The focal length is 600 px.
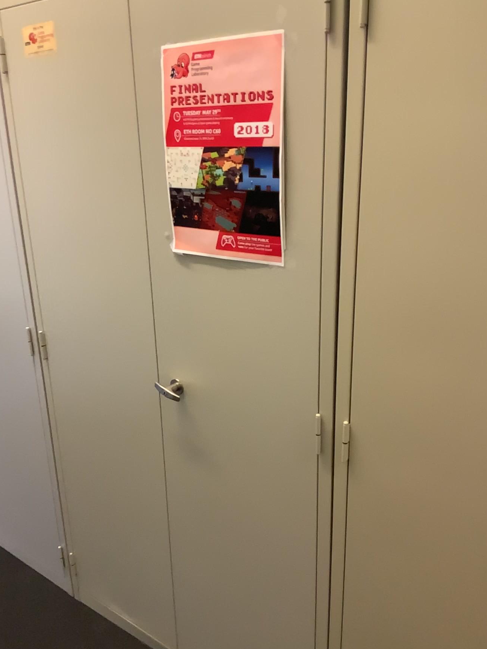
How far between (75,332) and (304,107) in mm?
953

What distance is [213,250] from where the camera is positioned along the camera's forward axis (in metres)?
1.28

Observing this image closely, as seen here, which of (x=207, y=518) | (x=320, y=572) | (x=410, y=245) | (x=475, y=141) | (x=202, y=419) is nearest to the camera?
(x=475, y=141)

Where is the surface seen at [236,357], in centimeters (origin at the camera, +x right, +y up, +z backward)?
(-2, -7, -134)

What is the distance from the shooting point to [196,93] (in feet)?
3.93

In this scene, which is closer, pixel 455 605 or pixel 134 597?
pixel 455 605

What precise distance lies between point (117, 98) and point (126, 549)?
1.31 metres

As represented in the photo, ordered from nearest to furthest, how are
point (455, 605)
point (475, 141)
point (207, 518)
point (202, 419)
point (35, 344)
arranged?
point (475, 141), point (455, 605), point (202, 419), point (207, 518), point (35, 344)

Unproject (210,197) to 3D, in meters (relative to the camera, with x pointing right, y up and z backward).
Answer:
(-0.07, 0.26, -1.23)

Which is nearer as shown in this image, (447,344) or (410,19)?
(410,19)

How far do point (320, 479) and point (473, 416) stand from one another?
0.38 meters

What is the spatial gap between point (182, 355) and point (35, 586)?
126cm

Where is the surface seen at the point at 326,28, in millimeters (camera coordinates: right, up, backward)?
(139, 498, -1006)

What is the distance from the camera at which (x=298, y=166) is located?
1.11 m

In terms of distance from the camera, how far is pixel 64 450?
1.91 metres

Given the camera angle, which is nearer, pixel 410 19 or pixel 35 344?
pixel 410 19

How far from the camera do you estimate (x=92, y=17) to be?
4.34 feet

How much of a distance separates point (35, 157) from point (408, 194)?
41.2 inches

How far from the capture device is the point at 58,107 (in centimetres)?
148

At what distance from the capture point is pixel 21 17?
1.48 metres

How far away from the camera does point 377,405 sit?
115cm

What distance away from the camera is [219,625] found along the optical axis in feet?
5.41

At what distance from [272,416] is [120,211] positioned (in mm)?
612
